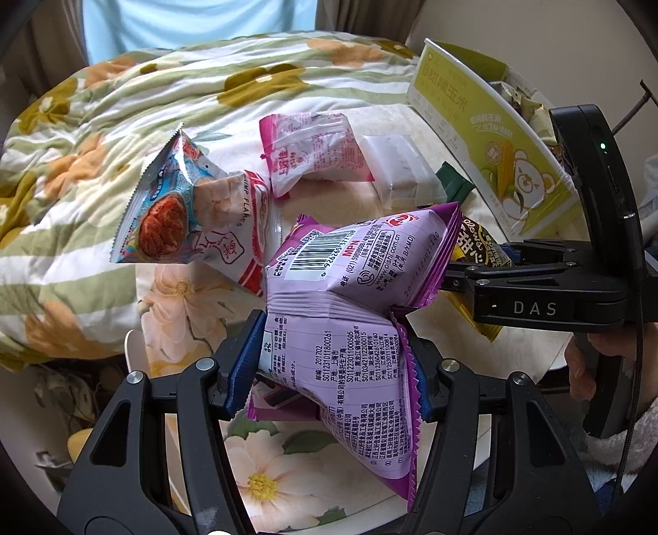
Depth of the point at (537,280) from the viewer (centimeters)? 8.6 cm
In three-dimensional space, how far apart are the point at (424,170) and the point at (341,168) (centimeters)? 8.6 cm
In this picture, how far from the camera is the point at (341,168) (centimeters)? 21.6 cm
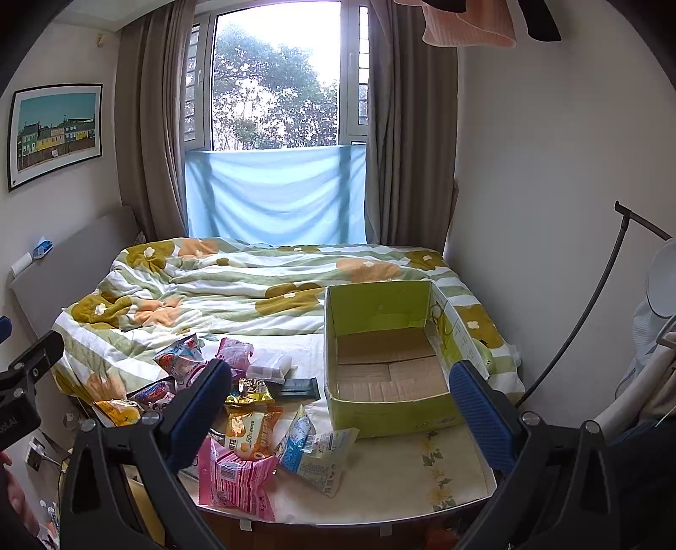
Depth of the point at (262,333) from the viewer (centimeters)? 86.0 cm
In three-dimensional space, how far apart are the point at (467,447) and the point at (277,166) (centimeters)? 168.2 cm
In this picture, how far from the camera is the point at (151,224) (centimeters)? 139.1 cm
